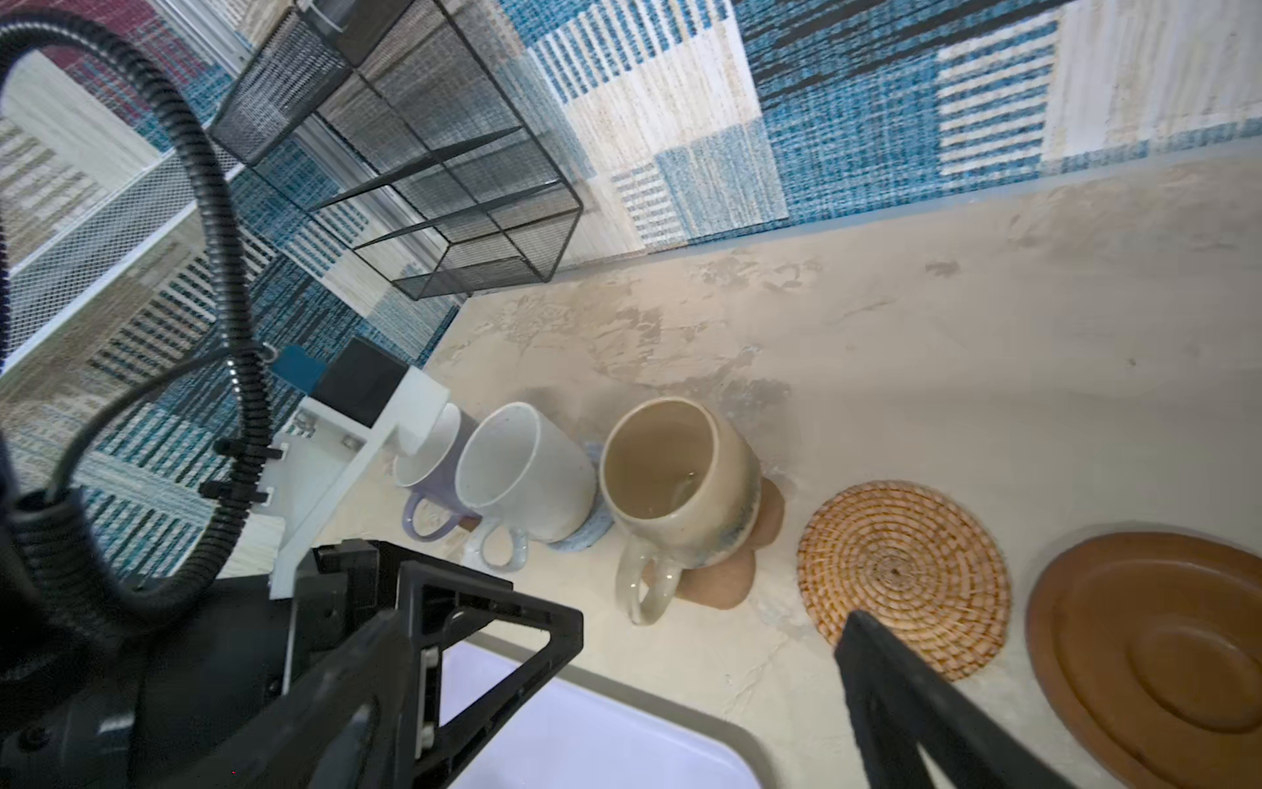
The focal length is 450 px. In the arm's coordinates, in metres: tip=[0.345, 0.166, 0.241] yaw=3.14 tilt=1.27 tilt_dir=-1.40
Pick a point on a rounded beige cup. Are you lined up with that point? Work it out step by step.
Rounded beige cup: at (681, 521)
Going straight down, the gripper lands at: (830, 757)
Gap right in the image ≈ -0.034 m
Gap up in the image ≈ 0.095 m
Image right, in the arm's axes = (cos(yaw), sin(yaw)) = (cos(3.14), sin(3.14)) = (-1.000, 0.002)
Image up, in the arm's axes = (-sin(yaw), cos(yaw)) = (-0.002, -1.000)
Move = gap right × image right + gap up × image up = -0.034 × (-1.000, 0.002) + 0.095 × (-0.002, -1.000) = (0.034, -0.095) m
Target = tip + move = (0.345, 0.166) + (0.034, -0.095) = (0.379, 0.071) m
Distance to move = √(0.034² + (-0.095)²) = 0.101 m
Lined up (within 0.02 m)? 0.101 ≥ 0.02, so no
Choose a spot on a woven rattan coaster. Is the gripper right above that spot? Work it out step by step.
Woven rattan coaster: at (896, 554)
Going straight down, the gripper lands at: (830, 757)
Gap right in the image ≈ 0.067 m
Gap up in the image ≈ 0.086 m
Image right, in the arm's axes = (cos(yaw), sin(yaw)) = (cos(3.14), sin(3.14)) = (-1.000, 0.002)
Image up, in the arm's axes = (-sin(yaw), cos(yaw)) = (-0.002, -1.000)
Move = gap right × image right + gap up × image up = 0.067 × (-1.000, 0.002) + 0.086 × (-0.002, -1.000) = (-0.067, -0.086) m
Target = tip + move = (0.345, 0.166) + (-0.067, -0.086) = (0.278, 0.080) m
Distance to move = √((-0.067)² + (-0.086)²) = 0.109 m
Lined up (within 0.02 m)? 0.109 ≥ 0.02, so no
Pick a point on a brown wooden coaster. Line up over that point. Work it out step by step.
Brown wooden coaster: at (1145, 603)
Going straight down, the gripper lands at: (830, 757)
Gap right in the image ≈ 0.157 m
Gap up in the image ≈ 0.043 m
Image right, in the arm's axes = (cos(yaw), sin(yaw)) = (cos(3.14), sin(3.14)) = (-1.000, 0.002)
Image up, in the arm's axes = (-sin(yaw), cos(yaw)) = (-0.002, -1.000)
Move = gap right × image right + gap up × image up = 0.157 × (-1.000, 0.002) + 0.043 × (-0.002, -1.000) = (-0.157, -0.043) m
Target = tip + move = (0.345, 0.166) + (-0.157, -0.043) = (0.188, 0.123) m
Distance to move = √((-0.157)² + (-0.043)²) = 0.163 m
Already lined up (within 0.02 m)? 0.163 ≥ 0.02, so no
